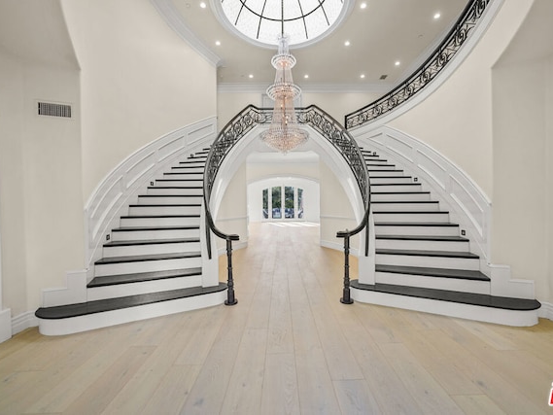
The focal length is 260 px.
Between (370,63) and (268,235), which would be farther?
(268,235)

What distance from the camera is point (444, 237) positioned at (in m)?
3.84

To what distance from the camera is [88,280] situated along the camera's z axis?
325 centimetres

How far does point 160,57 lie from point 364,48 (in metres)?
5.35

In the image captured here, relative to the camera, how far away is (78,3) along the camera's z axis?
3.36 metres

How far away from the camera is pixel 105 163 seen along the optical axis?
3.81m

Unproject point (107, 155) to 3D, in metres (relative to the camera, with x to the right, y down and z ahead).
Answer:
(-2.43, -0.76, 3.86)

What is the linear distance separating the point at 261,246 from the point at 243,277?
127 inches

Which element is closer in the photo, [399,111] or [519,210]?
[519,210]

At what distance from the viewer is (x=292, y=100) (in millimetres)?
5831

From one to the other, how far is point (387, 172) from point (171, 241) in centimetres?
465

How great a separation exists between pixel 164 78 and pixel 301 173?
9236mm

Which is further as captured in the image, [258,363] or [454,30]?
[454,30]

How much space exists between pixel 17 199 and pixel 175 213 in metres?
2.06

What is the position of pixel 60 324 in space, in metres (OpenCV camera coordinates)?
(-2.16, 1.17, 2.70)

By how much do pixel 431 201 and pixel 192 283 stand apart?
4.27 m

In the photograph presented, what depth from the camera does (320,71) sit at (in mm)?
8481

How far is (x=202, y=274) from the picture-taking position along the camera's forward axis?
3519 mm

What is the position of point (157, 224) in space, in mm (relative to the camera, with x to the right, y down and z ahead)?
(-1951, 274, 4392)

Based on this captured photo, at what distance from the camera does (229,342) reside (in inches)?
96.9

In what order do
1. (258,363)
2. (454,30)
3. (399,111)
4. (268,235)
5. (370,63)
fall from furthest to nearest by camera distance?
1. (268,235)
2. (370,63)
3. (399,111)
4. (454,30)
5. (258,363)

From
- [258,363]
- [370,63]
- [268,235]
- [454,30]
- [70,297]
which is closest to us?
[258,363]

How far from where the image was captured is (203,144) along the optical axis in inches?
286
